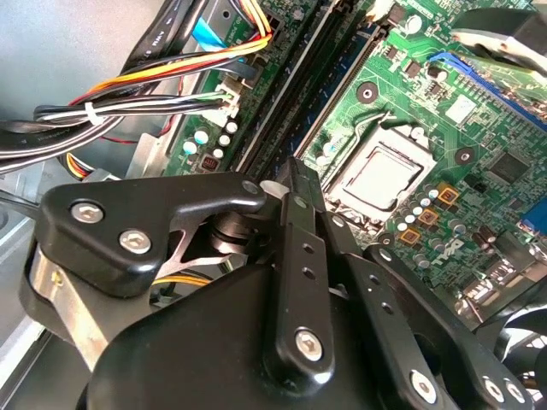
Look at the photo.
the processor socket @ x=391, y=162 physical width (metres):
0.05
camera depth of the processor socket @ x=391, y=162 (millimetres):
201
